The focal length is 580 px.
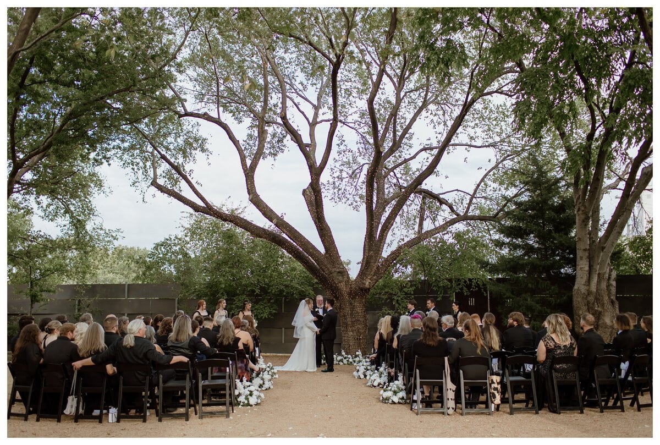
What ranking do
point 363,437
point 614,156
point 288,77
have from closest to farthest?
point 363,437
point 614,156
point 288,77

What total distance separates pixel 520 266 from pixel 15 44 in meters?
13.1

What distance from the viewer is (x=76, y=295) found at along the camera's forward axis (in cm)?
1866

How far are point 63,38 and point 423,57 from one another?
738cm

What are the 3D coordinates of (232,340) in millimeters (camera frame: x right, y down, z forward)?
(-1551, 1889, 9312)

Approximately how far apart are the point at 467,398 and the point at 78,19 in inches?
406

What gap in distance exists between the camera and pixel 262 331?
17.7m

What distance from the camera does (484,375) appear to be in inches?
316

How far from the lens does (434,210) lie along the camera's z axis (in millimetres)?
17359

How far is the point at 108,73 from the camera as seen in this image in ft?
41.9

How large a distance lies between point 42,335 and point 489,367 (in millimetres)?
6412

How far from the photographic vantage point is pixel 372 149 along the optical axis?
59.6 ft

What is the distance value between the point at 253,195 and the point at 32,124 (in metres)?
5.52

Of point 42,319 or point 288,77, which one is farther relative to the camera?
point 288,77

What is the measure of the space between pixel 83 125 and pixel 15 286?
28.6ft

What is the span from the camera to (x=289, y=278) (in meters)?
17.5

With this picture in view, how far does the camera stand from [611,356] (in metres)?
7.88

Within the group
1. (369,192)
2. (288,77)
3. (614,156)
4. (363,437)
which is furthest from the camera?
(288,77)

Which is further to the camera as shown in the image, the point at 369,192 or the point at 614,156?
the point at 369,192

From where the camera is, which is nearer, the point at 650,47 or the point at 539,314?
the point at 650,47

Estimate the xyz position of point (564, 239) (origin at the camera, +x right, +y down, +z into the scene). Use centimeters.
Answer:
(627, 46, 1557)

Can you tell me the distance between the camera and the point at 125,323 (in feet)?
32.2

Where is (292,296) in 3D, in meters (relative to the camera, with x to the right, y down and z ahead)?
(-1.12, 2.22, 17.39)
